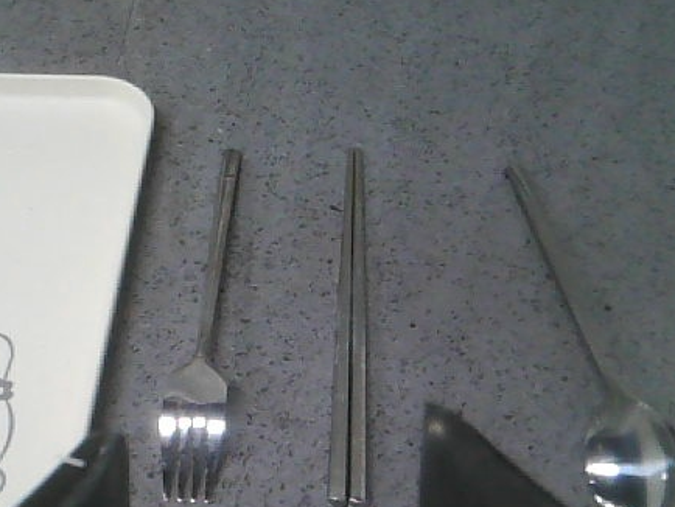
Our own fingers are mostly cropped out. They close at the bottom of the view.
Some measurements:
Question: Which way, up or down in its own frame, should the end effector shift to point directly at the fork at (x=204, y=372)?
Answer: down

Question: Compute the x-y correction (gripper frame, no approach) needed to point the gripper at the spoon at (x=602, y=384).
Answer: 0.127 m right / 0.074 m down

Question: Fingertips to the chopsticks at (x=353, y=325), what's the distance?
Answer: 0.204 m

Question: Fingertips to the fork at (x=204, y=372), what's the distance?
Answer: 0.183 m

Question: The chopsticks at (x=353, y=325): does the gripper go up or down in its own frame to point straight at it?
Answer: down

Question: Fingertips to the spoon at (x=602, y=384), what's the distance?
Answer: 0.223 m

